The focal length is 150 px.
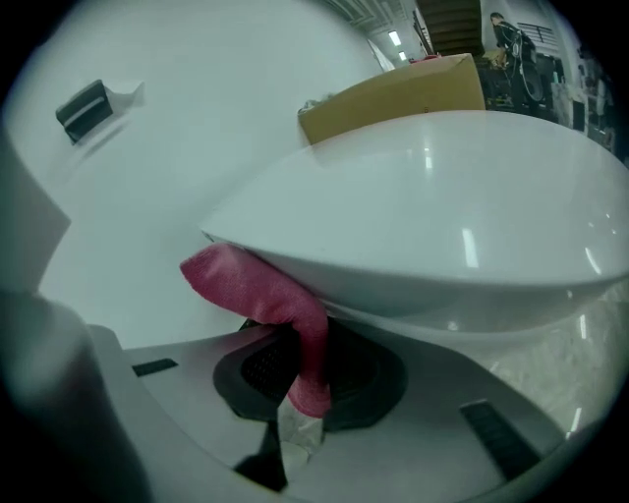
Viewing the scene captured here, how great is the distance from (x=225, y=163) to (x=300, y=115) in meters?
0.472

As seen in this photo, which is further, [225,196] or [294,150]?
[294,150]

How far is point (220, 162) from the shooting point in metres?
0.423

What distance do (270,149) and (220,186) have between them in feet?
0.893

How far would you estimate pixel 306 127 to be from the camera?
0.633 m

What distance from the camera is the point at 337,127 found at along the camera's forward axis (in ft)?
1.820

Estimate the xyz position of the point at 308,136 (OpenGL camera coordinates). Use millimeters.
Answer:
(-38, 589, -669)

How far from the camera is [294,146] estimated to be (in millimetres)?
636

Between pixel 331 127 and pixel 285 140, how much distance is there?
22.3cm

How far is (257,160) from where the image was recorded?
0.519 metres

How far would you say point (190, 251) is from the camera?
394mm

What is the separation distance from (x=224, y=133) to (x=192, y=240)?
0.396 m

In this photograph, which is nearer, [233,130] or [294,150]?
[233,130]

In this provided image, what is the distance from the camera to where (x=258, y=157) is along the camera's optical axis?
0.523 m

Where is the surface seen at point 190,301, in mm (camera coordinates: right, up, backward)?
(-424, -179, -400)

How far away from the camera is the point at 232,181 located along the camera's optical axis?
46.6 centimetres
